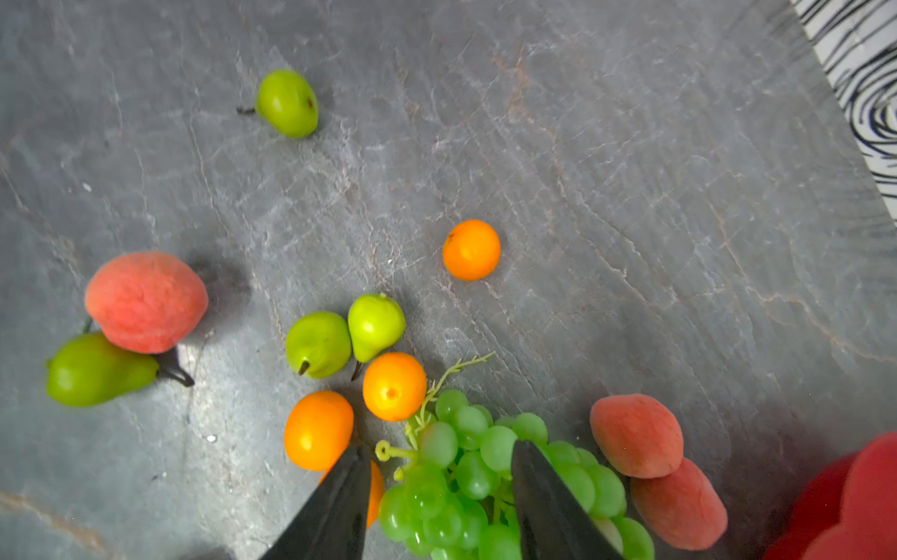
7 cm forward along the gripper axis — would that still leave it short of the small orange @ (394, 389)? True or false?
false
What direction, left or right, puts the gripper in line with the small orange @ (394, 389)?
The small orange @ (394, 389) is positioned to the gripper's left.
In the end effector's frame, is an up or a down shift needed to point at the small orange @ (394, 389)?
For pointing at the small orange @ (394, 389), the required vertical shift in the gripper frame is down.
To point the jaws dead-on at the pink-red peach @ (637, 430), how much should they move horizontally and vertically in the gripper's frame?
To center the pink-red peach @ (637, 430) on the tool axis, the gripper moves 10.5 cm to the right and 5.3 cm down.
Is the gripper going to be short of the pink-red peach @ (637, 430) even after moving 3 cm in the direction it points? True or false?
true
